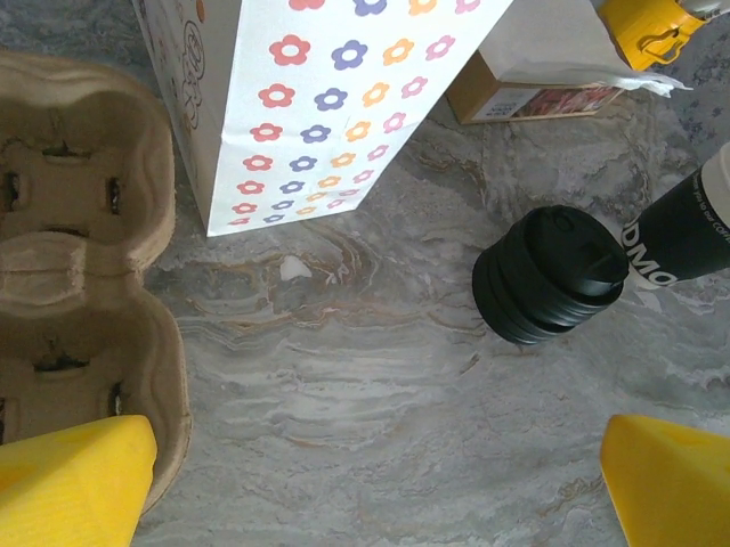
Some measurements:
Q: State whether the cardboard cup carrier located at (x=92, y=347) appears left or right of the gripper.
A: left
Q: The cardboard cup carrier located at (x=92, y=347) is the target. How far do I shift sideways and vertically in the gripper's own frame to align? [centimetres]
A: 13.5cm to the left / 5.1cm down
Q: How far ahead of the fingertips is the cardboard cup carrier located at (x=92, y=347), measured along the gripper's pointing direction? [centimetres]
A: approx. 10.6cm
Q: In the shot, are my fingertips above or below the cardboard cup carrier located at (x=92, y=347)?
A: below
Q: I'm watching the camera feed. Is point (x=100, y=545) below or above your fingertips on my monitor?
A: below
